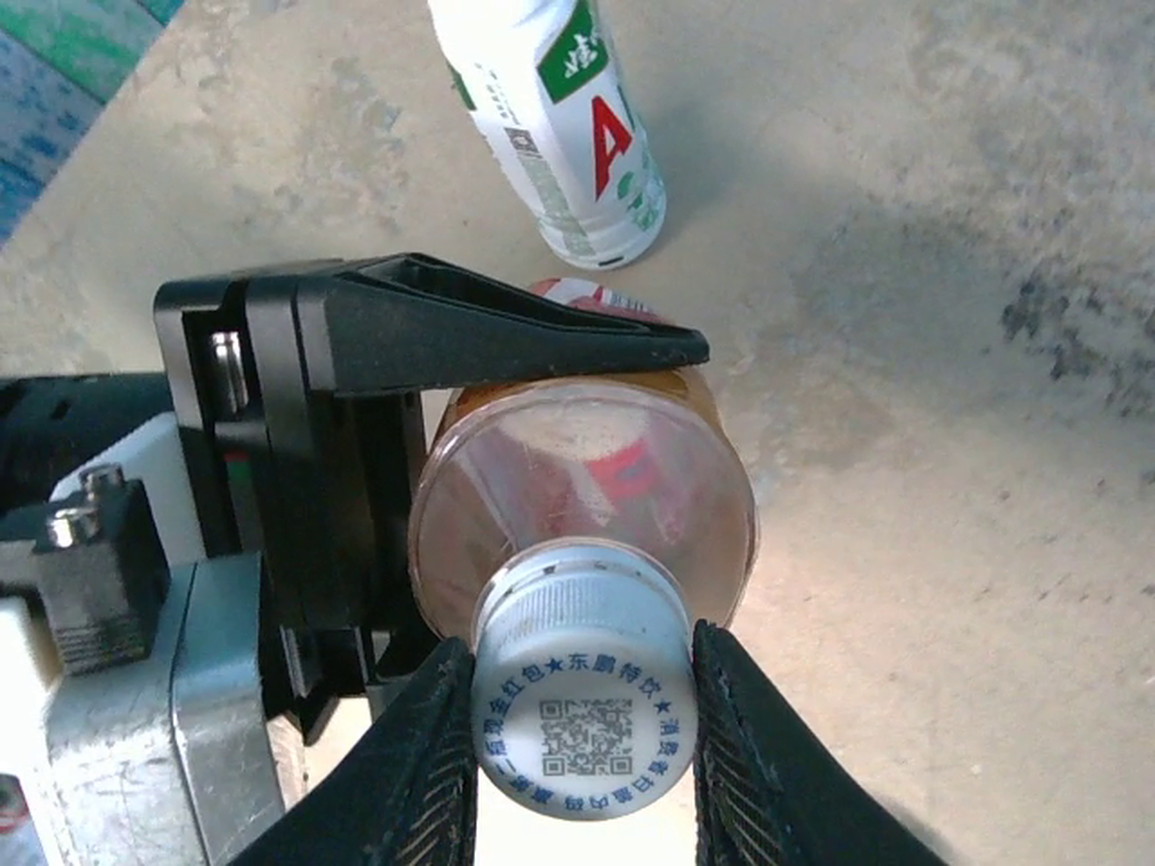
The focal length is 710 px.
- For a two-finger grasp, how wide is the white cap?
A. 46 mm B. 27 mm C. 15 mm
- B
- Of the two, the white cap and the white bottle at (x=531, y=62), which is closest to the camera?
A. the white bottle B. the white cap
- B
